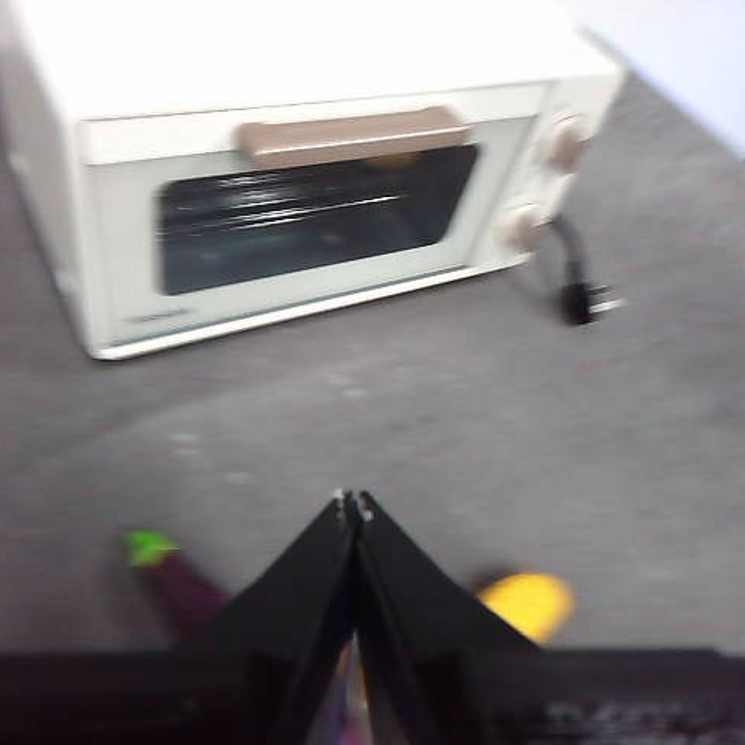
How far is the beige handle located at (x=326, y=140) from my fingertips?
286 mm.
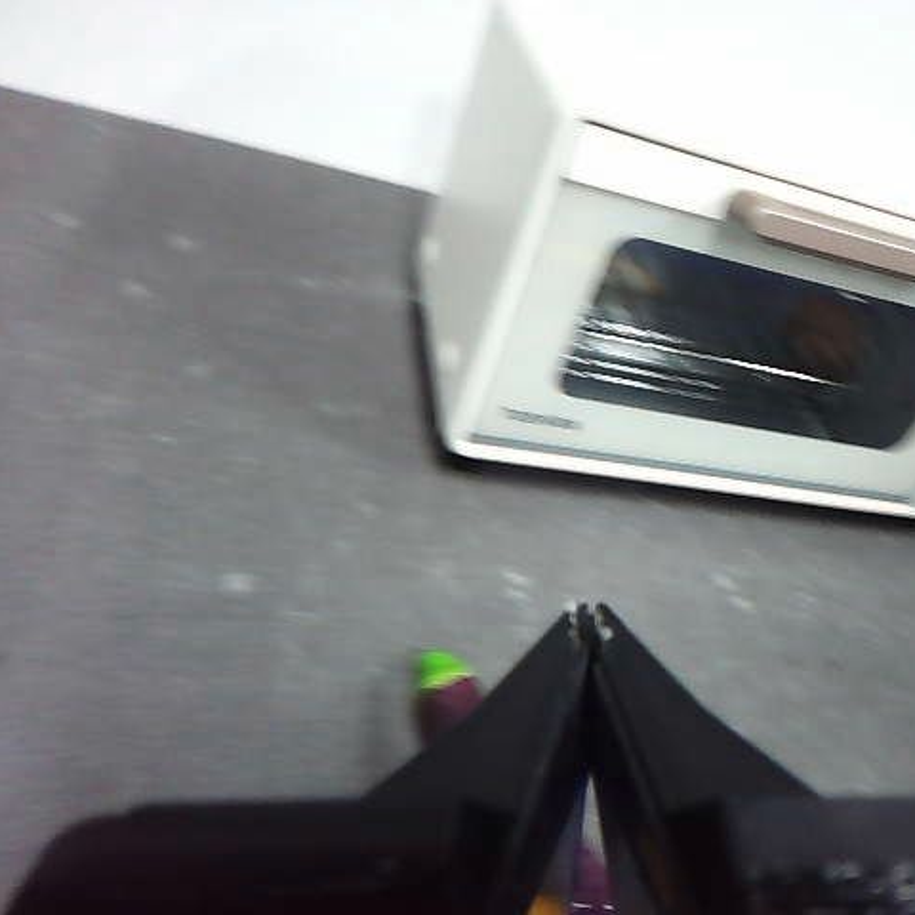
How far is the beige handle located at (x=784, y=223) from my fingertips?
277 mm.
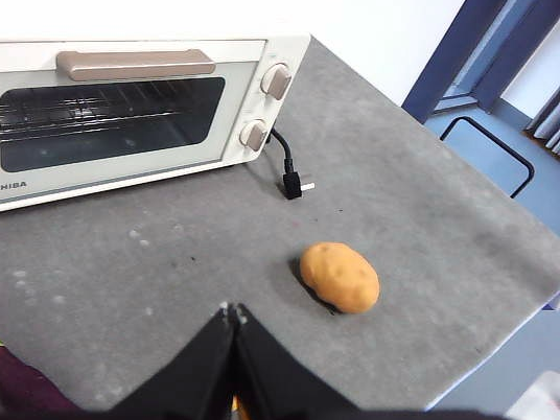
How far is the beige handle located at (x=140, y=64) from my fingertips?
315 mm.
